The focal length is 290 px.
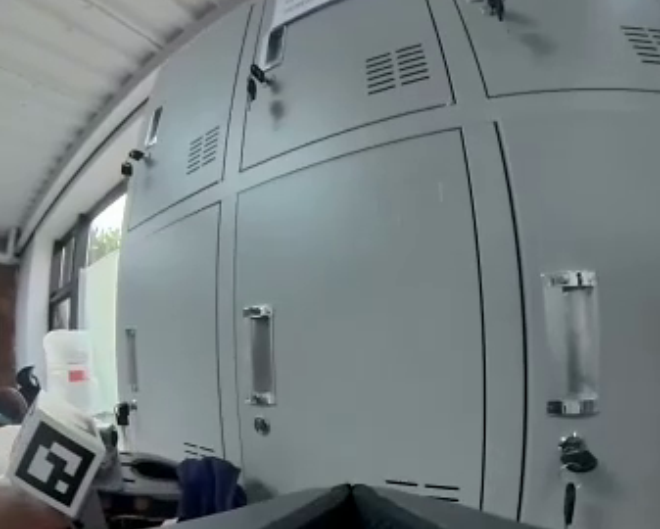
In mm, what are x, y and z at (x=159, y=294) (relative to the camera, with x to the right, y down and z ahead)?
(-260, 36, 425)

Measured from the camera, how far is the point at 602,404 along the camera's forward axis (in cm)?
15.0

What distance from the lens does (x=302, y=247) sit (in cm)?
31.4

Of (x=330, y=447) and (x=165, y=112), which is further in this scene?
(x=165, y=112)

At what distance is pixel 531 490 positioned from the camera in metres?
0.154

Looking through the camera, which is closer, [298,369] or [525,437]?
[525,437]

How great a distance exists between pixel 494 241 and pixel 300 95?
30.0 cm

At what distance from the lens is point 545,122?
22.9 cm

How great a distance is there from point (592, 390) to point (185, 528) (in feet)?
0.851

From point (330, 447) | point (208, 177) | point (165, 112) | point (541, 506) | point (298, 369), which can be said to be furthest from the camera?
point (165, 112)

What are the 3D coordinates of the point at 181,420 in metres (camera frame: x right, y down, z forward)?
(-0.214, 0.205, 0.353)

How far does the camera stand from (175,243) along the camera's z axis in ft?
1.408

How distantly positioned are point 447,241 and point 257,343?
0.721 ft

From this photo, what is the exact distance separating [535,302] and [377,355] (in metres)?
0.140

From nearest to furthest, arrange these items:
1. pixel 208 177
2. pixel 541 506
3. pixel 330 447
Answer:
pixel 541 506 < pixel 330 447 < pixel 208 177

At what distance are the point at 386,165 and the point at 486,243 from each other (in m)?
0.123

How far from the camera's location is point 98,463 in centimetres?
16.3

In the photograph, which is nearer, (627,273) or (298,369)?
(627,273)

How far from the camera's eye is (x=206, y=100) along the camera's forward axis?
48.6 centimetres

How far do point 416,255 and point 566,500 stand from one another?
0.735ft

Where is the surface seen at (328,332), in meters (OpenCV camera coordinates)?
(-0.002, 0.064, 0.277)

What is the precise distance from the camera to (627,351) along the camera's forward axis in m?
0.153

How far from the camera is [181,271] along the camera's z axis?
1.338 ft
